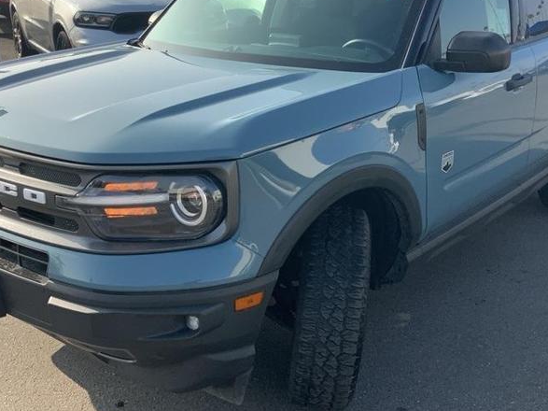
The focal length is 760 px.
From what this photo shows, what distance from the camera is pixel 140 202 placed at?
241cm

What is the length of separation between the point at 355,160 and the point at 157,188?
2.61 feet

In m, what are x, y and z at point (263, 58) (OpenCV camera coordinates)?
(-0.05, -0.67, 3.46)

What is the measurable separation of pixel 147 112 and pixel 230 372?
925 millimetres

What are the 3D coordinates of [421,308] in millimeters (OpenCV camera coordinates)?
(769, 536, 4011)

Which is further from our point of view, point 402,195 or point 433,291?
point 433,291

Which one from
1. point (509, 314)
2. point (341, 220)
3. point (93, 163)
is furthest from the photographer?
point (509, 314)

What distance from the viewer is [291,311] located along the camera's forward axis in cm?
307

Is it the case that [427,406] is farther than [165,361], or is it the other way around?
[427,406]

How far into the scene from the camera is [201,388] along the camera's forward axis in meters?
2.61

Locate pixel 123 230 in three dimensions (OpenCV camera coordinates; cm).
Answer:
(-48, 8, 245)

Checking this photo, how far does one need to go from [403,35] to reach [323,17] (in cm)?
45

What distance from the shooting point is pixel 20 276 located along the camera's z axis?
8.54ft

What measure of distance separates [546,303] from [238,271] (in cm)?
226

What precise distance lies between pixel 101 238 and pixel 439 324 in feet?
6.56

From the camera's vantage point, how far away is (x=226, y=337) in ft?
8.28

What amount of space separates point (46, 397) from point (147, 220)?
3.92 ft

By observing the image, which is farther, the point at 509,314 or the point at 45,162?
the point at 509,314

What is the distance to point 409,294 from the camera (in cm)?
416

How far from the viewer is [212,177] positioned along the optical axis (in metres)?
2.44

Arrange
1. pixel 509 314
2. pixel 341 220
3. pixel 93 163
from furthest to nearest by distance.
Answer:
1. pixel 509 314
2. pixel 341 220
3. pixel 93 163

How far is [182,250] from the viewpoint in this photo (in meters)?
2.43

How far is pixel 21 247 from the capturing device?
2.64 metres
